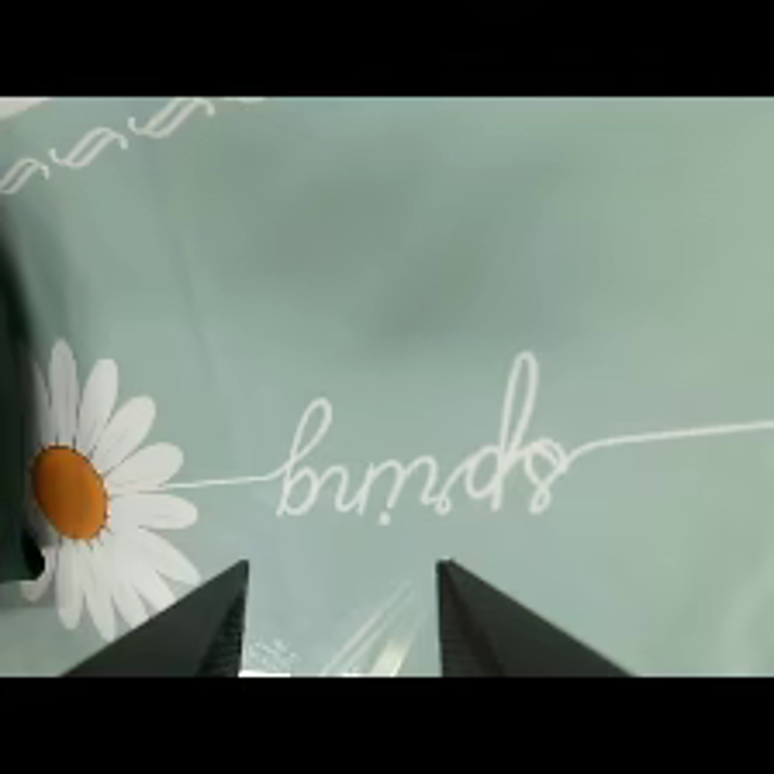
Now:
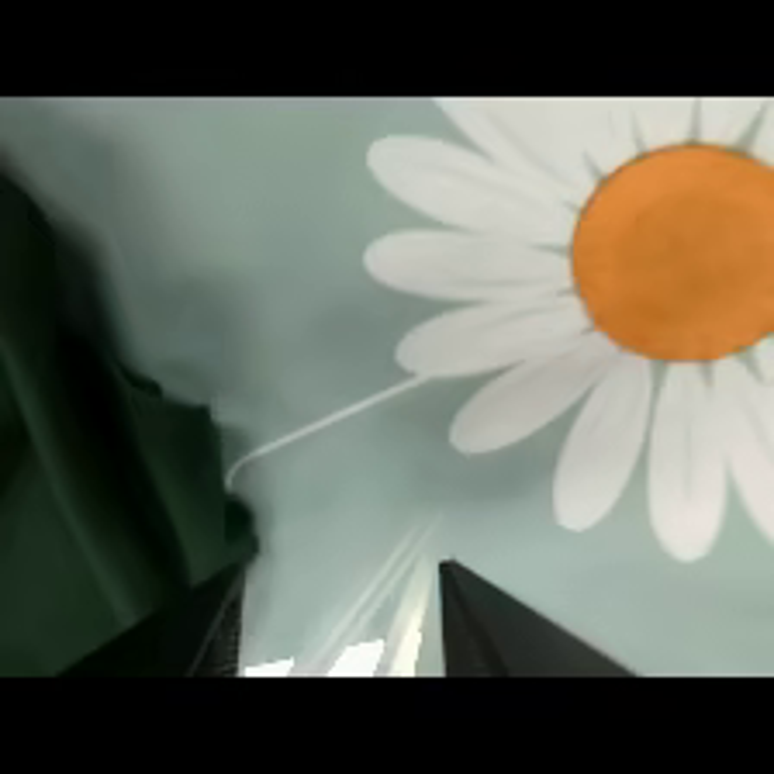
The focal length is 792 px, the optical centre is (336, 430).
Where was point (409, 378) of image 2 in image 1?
out of view
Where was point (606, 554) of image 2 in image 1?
out of view
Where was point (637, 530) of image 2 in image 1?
out of view
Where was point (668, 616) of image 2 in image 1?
out of view
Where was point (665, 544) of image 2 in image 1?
out of view
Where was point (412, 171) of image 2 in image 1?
out of view
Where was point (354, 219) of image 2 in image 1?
out of view
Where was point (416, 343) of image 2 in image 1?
out of view
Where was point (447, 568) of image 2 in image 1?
on the gripper
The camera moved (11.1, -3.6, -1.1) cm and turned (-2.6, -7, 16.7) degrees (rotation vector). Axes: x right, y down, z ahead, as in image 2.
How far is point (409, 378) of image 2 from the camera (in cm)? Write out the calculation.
Same point in image 1: out of view, so can't triangulate
Estimated depth ≈ 18.1 cm
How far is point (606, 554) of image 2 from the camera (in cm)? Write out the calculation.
Same point in image 1: out of view, so can't triangulate
Estimated depth ≈ 18.8 cm
